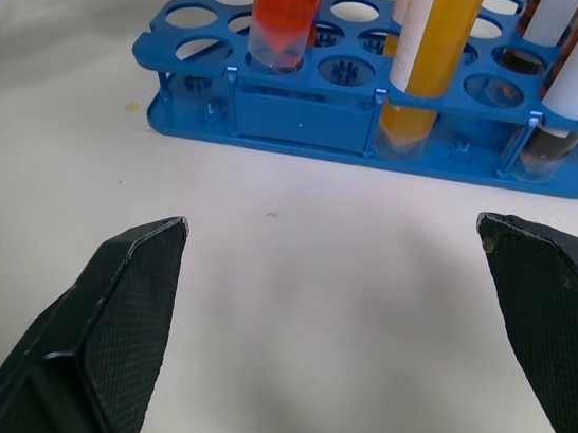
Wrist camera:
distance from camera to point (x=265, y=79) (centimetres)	20.0
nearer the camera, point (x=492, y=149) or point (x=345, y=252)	point (x=345, y=252)
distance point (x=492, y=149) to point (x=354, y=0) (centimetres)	12.4
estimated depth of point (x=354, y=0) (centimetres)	25.5
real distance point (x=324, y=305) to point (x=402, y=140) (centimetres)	10.1
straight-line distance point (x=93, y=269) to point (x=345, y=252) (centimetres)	12.7
